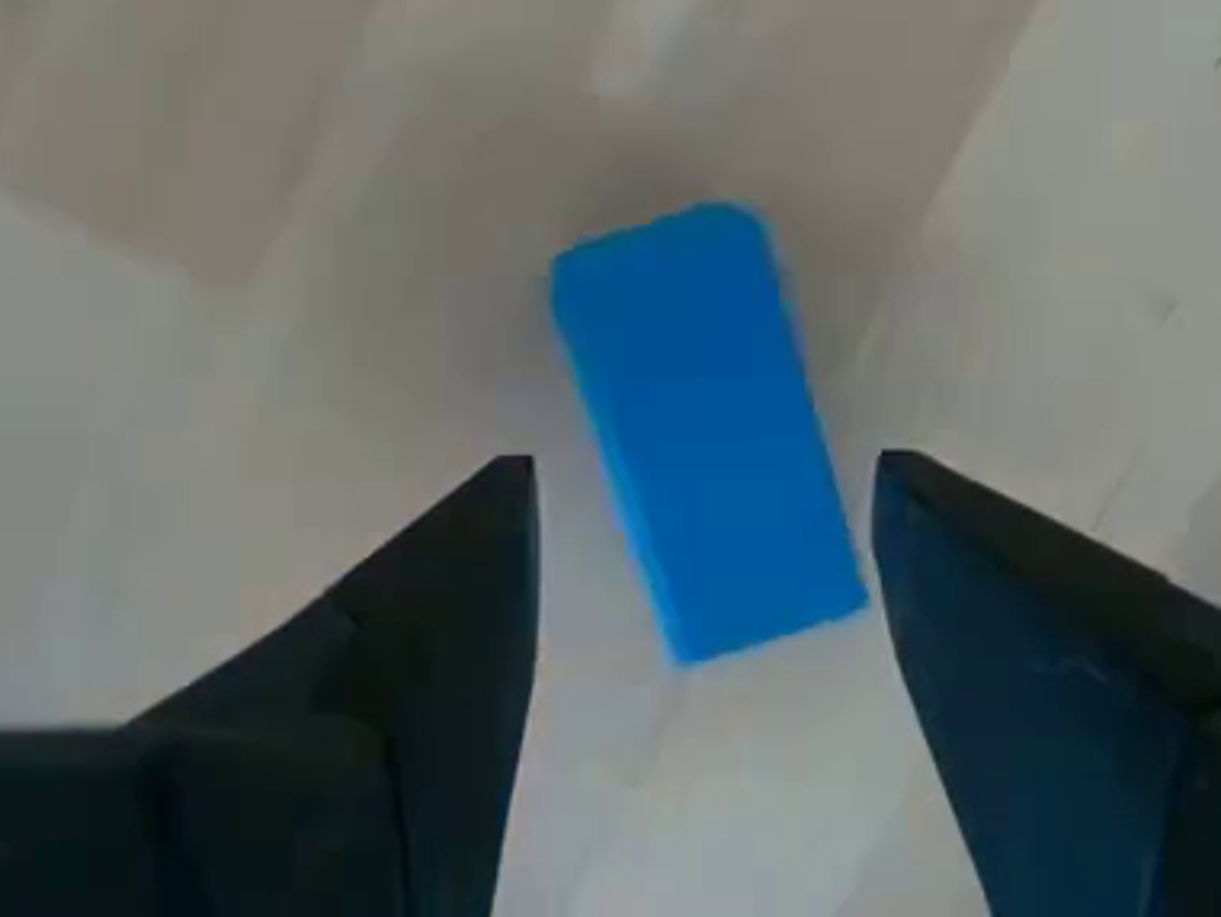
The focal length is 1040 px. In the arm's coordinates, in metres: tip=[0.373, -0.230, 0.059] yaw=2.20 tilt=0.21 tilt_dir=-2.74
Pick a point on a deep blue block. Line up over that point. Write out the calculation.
Deep blue block: at (703, 418)
Where the gripper would land: (659, 430)
Gap right in the picture ≈ 0.006 m
Gap up in the picture ≈ 0.002 m
Picture right, in the arm's axes = (cos(yaw), sin(yaw)) = (cos(2.20), sin(2.20)) = (-0.589, 0.808)
Picture up, in the arm's axes = (-sin(yaw), cos(yaw)) = (-0.808, -0.589)
Move = gap right × picture right + gap up × picture up = 0.006 × (-0.589, 0.808) + 0.002 × (-0.808, -0.589) = (-0.005, 0.004) m
New position = tip + move = (0.373, -0.230) + (-0.005, 0.004) = (0.368, -0.226) m
Distance to move = √((-0.005)² + 0.004²) = 0.006 m
Lined up to begin with (within 0.02 m)? 0.006 < 0.02, so yes
